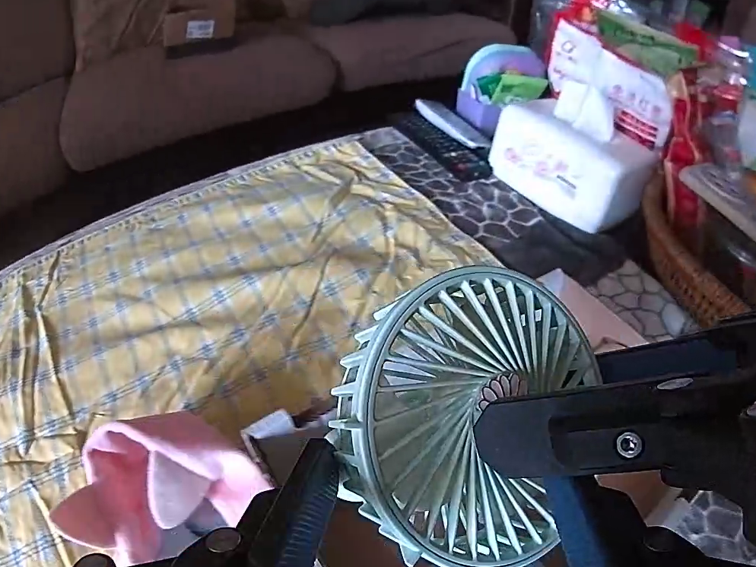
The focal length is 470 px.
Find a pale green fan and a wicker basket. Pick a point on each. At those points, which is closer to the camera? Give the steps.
Pale green fan: pixel (476, 337), depth ≈ 11.8 cm
Wicker basket: pixel (709, 302), depth ≈ 35.7 cm
Depths: 11.8 < 35.7
Answer: pale green fan
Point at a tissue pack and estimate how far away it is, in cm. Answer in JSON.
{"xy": [578, 178], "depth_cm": 45.6}
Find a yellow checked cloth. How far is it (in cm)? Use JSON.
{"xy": [223, 299], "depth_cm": 36.2}
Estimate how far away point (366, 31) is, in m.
1.001
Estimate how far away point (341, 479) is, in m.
0.108
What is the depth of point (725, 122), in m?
0.430
